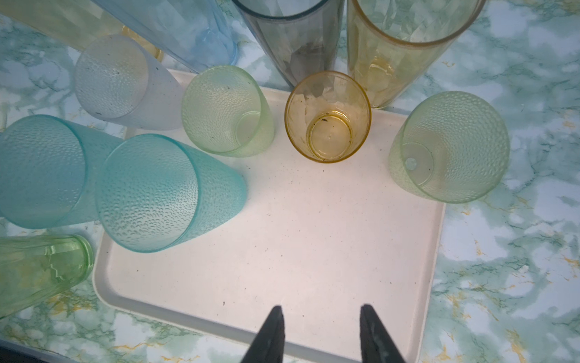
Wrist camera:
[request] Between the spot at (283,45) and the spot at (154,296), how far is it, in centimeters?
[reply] roughly 30.1 cm
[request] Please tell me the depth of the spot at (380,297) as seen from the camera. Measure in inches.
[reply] I'd say 9.8 in.
